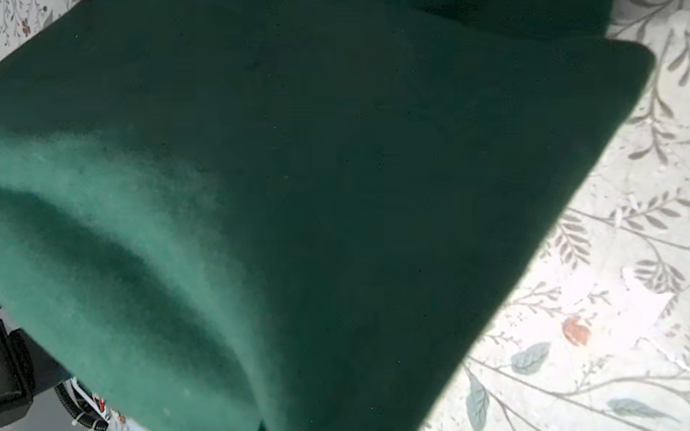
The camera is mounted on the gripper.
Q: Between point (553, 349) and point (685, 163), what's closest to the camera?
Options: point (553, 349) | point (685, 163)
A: point (685, 163)
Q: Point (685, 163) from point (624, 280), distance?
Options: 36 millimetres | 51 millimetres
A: 51 millimetres
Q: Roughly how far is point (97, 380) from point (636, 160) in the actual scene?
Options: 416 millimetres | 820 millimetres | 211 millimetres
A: 211 millimetres
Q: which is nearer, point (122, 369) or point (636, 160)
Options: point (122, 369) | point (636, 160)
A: point (122, 369)
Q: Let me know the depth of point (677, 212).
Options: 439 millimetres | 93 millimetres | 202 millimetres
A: 202 millimetres
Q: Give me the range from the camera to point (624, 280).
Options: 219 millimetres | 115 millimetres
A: 219 millimetres
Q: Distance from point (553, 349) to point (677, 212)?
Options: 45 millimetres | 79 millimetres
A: 79 millimetres
